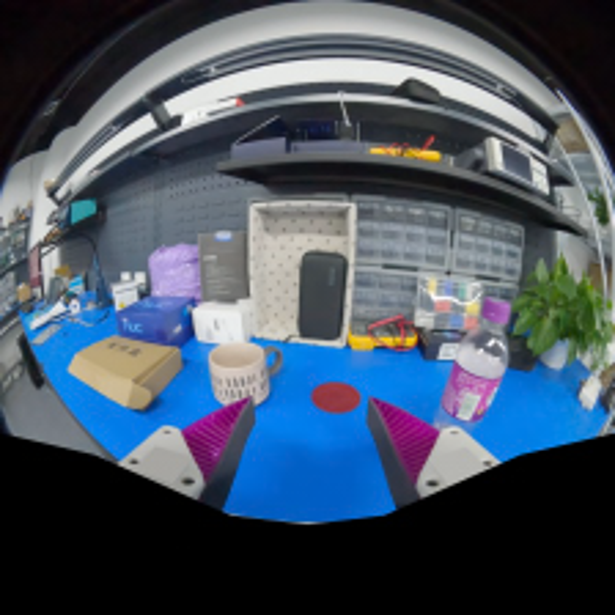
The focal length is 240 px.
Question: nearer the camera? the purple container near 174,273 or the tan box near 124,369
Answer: tan box

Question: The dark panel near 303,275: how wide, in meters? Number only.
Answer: 0.103

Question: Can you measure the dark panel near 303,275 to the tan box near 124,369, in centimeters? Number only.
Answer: 43.3

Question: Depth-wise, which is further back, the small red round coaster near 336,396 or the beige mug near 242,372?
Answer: small red round coaster

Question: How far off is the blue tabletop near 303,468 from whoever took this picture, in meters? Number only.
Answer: 0.260

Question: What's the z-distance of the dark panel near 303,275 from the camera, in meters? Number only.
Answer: 0.554

